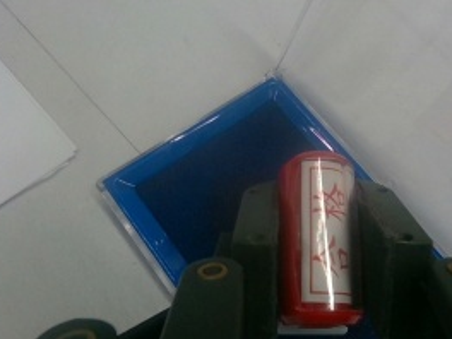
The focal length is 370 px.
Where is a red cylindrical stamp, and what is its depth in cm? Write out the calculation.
Position in the image: (315, 182)
Edge pixels: (318, 151), (321, 326)
Size in pixels = sqrt((321 - 318)**2 + (326 - 151)**2) = 175 px
Real size ~ 4.3 cm
Distance = focal length * real size / size in pixels = 370 * 4.3 / 175 = 9.1 cm
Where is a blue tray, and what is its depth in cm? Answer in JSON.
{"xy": [172, 194], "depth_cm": 13.7}
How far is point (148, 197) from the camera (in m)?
0.14
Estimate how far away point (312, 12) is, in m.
0.20
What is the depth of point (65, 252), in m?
0.14
